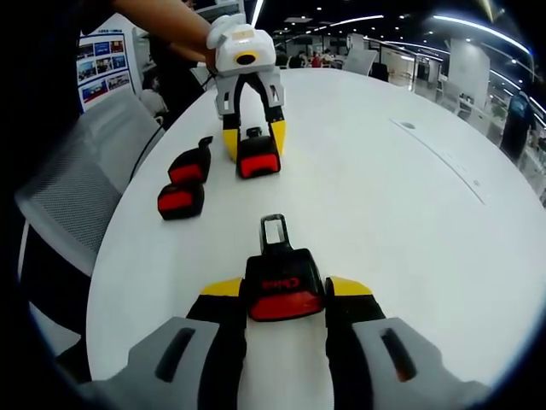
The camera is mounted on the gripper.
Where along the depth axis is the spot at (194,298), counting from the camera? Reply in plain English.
The spot at (194,298) sits 12.1 centimetres from the camera.
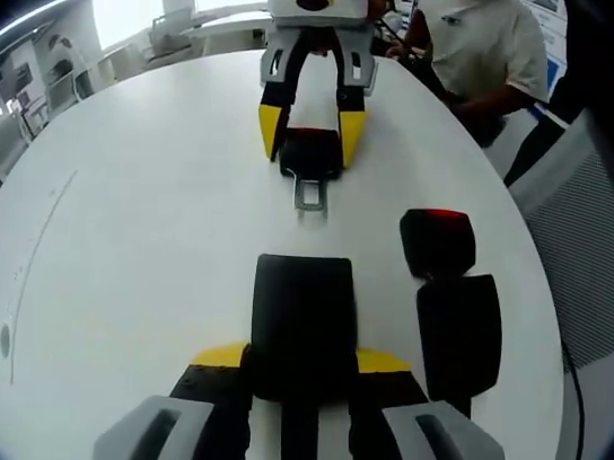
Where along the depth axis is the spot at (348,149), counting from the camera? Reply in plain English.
The spot at (348,149) sits 19.0 centimetres from the camera.
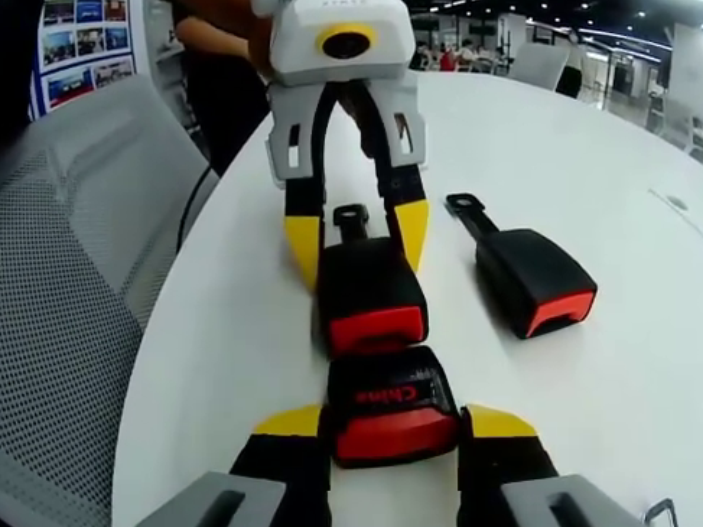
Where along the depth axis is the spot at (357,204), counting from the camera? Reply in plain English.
The spot at (357,204) sits 28.2 centimetres from the camera.
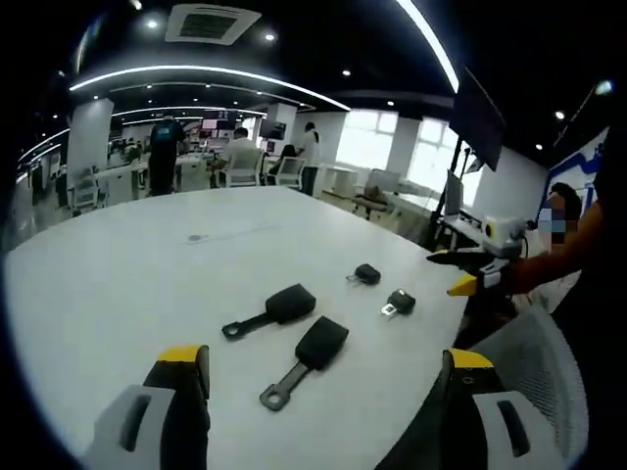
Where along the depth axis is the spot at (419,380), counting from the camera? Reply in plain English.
The spot at (419,380) sits 24.2 centimetres from the camera.
